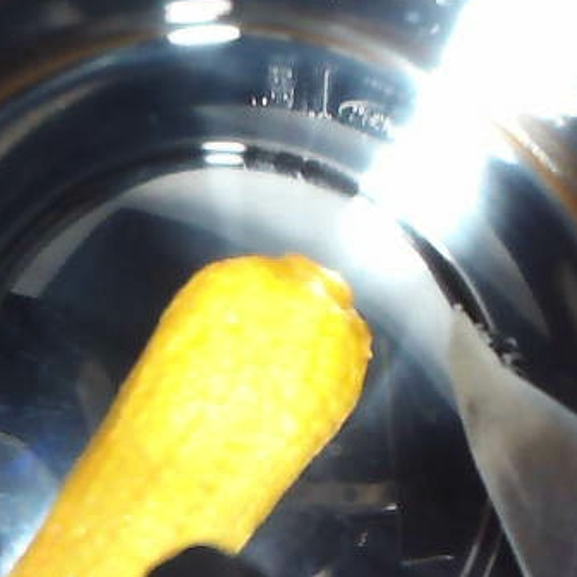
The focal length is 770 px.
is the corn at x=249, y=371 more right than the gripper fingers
Yes.
